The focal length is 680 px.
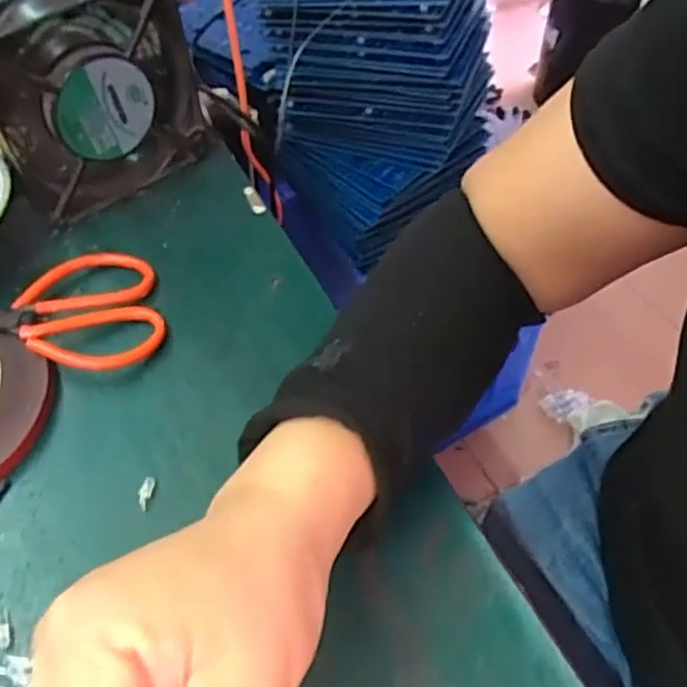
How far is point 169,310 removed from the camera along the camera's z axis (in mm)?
381

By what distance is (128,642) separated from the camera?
0.159m

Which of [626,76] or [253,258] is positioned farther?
[253,258]

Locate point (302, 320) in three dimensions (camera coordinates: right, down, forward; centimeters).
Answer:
(-2.3, -1.3, 37.4)

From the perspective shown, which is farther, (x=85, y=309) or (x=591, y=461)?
(x=591, y=461)

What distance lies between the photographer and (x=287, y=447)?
9.34 inches

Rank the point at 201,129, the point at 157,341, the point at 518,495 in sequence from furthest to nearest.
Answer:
the point at 518,495
the point at 201,129
the point at 157,341

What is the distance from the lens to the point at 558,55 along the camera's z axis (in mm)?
1841

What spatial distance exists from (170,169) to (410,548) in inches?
11.88

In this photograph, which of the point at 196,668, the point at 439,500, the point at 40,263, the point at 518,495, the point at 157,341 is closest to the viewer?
the point at 196,668

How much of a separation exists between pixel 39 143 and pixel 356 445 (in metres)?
0.319

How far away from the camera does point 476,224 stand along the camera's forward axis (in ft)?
1.135

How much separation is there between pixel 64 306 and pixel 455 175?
54.1cm

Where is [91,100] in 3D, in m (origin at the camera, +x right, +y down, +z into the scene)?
(-0.145, -0.139, 0.385)

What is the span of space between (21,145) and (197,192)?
0.372 ft

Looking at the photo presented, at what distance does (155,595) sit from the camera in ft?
0.549

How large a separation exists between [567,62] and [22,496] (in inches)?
72.54

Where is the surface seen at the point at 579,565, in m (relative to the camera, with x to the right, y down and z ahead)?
(0.138, 0.131, 0.403)

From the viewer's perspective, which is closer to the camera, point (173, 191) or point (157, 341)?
point (157, 341)

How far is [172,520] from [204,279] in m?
0.152

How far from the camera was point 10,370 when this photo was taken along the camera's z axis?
13.35 inches

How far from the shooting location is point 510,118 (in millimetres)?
1979

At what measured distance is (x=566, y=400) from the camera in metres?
1.288
